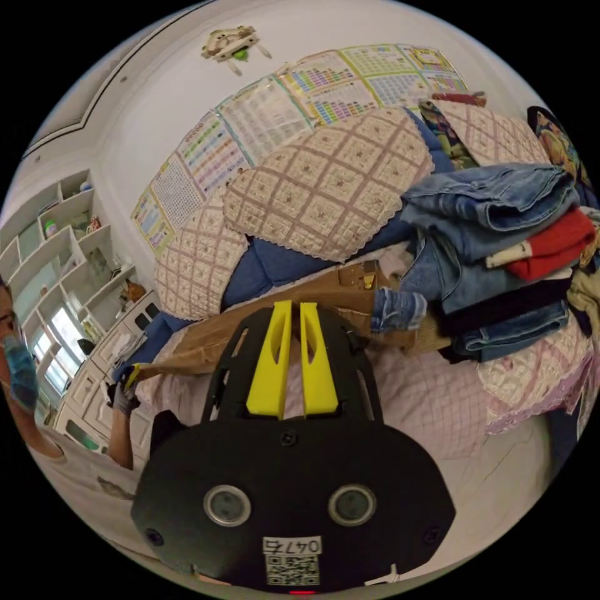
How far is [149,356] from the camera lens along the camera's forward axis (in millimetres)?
1015

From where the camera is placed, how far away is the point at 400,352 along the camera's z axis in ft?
1.011

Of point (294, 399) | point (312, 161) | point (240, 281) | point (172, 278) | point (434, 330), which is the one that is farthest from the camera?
point (172, 278)

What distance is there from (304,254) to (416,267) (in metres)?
0.503

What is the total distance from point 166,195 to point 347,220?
4.913 ft

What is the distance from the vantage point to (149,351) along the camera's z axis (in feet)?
3.392

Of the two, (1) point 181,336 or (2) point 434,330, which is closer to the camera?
(2) point 434,330

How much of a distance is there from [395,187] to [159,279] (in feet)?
5.188

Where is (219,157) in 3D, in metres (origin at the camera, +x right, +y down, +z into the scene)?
(-0.542, -0.997, 0.885)

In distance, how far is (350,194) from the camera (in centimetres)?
56.2

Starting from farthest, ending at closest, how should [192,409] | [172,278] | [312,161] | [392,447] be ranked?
[172,278] → [312,161] → [192,409] → [392,447]

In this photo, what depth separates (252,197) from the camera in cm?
71.0

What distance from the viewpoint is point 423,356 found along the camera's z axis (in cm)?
27.6

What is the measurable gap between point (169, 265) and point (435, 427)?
1473 mm

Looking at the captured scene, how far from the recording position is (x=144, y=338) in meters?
1.025

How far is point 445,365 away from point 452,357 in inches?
0.78

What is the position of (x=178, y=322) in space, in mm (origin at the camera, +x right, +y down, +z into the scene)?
(-909, 140, 1146)

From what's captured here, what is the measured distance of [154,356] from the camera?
1.058 m

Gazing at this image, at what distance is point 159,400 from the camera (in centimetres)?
60.2

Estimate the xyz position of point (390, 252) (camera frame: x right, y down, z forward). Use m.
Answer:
(0.333, -0.185, 0.571)

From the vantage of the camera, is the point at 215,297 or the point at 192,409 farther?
the point at 215,297

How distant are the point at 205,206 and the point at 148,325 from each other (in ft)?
3.666
